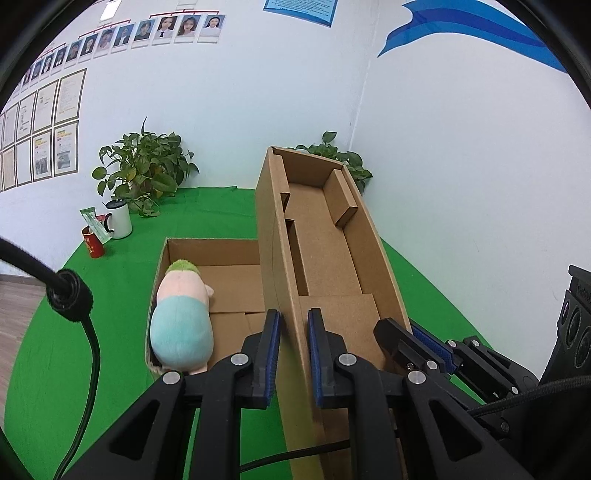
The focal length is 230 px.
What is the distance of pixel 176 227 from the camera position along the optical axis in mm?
696

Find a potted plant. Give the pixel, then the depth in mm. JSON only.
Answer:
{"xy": [144, 166], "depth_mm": 726}

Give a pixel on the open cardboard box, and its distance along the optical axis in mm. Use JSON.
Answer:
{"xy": [207, 251], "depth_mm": 522}

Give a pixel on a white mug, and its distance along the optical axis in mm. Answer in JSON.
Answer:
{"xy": [121, 219], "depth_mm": 548}

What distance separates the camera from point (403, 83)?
2.381 ft

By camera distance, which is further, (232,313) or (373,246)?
(232,313)

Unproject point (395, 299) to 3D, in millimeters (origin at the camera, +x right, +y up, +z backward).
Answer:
(71, -33, -143)

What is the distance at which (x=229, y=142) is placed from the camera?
0.997m

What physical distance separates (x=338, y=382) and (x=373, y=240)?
0.409 feet

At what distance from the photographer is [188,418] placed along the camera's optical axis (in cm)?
5.6

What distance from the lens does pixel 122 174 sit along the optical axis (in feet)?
2.285

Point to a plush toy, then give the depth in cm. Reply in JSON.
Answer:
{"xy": [183, 319], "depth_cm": 27.4}

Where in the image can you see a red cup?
(93, 242)

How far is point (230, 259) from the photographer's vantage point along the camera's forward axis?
554 mm

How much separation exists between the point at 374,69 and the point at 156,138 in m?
1.180

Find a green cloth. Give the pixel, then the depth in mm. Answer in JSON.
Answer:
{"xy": [110, 295], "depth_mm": 383}

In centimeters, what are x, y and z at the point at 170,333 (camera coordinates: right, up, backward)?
(-16.3, -10.7, -25.2)

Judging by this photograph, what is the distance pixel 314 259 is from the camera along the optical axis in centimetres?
17.9

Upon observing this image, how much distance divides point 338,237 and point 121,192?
2.821ft

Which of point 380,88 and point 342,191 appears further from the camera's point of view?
point 380,88

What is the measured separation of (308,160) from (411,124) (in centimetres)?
85.1

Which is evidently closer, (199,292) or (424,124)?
(199,292)

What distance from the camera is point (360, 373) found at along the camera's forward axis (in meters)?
0.068
